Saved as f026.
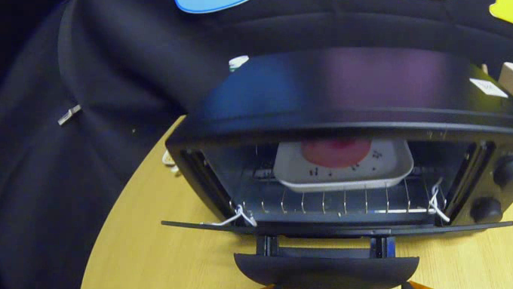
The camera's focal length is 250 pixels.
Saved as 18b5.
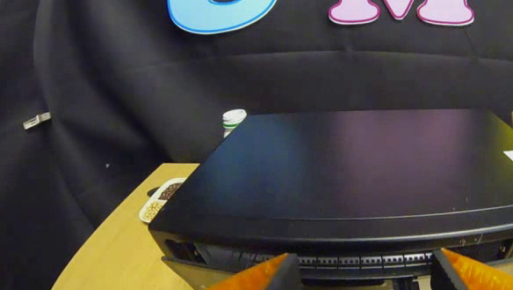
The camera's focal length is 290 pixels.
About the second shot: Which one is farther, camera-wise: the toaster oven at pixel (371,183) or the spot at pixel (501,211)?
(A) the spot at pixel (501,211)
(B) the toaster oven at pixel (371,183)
B
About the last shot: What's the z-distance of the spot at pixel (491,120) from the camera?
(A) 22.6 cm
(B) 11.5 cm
A
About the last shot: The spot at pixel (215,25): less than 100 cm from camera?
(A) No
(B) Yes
B
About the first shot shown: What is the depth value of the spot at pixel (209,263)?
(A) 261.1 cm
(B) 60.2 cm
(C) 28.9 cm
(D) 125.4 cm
C
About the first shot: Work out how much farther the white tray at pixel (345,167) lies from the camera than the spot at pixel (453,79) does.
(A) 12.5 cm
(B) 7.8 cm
B
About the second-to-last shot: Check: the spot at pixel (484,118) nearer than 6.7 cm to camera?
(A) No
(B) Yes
A
